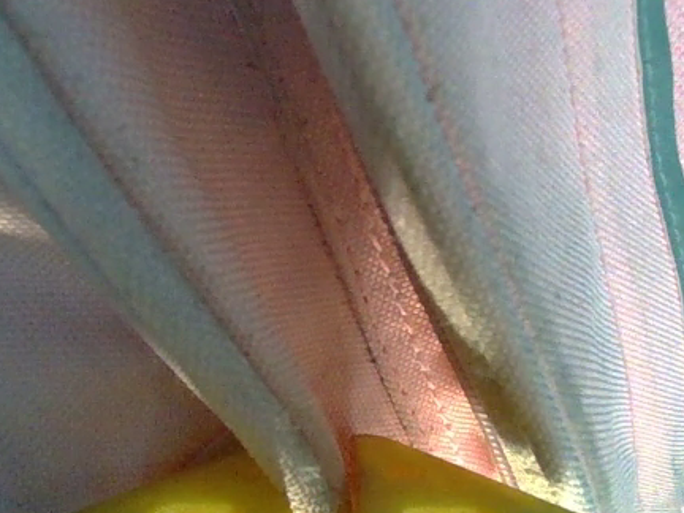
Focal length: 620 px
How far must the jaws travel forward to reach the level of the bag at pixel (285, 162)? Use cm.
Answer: 0.7 centimetres
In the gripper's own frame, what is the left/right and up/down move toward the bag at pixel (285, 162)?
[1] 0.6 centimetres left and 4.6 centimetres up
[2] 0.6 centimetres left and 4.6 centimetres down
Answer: [1]
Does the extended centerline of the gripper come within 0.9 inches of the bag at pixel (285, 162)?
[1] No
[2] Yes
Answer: [1]
